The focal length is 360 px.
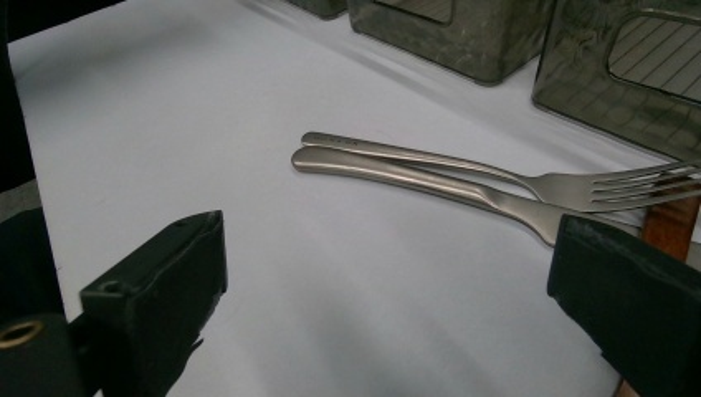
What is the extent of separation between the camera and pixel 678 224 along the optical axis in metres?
0.141

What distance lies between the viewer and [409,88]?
0.240 metres

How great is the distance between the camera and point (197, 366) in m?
0.142

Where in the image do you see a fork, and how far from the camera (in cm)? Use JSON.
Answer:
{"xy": [579, 182], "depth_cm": 16.7}

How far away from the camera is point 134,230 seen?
0.196 metres

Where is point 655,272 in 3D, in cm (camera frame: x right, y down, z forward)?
(5.5, 1.3, 6.4)

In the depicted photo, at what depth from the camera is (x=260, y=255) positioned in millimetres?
172

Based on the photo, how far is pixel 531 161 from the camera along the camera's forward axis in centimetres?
18.2

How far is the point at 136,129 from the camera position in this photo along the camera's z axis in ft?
0.857

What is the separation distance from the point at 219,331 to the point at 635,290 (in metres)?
0.142

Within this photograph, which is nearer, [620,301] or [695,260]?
[620,301]

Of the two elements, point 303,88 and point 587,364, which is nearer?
point 587,364

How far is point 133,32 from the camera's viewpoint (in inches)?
15.39

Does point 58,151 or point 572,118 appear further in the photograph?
point 58,151

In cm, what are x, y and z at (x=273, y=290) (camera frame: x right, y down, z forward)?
(-3.3, 4.0, 15.9)

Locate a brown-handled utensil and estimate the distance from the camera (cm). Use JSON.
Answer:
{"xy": [672, 225], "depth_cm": 14.1}

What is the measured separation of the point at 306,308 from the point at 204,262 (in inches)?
3.34

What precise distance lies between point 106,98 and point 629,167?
14.58 inches

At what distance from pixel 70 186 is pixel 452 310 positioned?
0.806ft
